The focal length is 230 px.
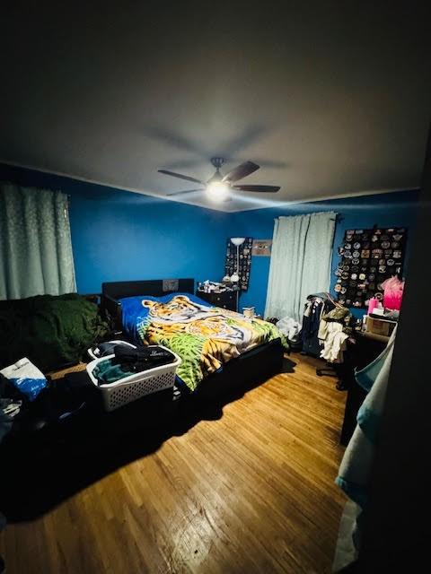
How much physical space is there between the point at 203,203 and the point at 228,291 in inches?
72.7

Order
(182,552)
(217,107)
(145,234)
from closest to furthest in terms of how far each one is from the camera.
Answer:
(182,552) < (217,107) < (145,234)

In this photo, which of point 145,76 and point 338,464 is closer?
point 145,76

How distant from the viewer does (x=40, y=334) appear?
2588 mm

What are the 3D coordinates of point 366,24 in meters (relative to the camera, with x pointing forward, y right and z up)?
(0.96, 0.64, 1.12)

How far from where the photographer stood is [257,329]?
2.72 metres

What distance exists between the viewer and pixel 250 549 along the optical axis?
3.85 ft

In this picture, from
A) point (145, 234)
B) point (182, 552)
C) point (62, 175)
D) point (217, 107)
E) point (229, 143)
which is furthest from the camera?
point (145, 234)

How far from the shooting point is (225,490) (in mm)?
1467

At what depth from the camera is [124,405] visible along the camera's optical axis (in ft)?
5.46

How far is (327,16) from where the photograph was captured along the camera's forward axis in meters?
0.94

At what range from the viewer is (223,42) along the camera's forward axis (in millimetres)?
1092

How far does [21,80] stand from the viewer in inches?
53.8

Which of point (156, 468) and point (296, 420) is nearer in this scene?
point (156, 468)

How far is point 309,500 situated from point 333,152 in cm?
275

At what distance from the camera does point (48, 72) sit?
130 cm

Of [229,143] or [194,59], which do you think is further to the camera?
[229,143]

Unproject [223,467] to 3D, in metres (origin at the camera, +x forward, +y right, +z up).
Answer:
(1.62, 0.05, -1.30)

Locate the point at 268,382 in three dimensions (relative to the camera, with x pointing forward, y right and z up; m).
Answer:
(2.76, 0.66, -1.17)

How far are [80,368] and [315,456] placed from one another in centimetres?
271

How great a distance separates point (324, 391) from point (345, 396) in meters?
0.21

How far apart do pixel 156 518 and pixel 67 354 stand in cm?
213

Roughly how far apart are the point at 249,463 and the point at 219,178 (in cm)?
250
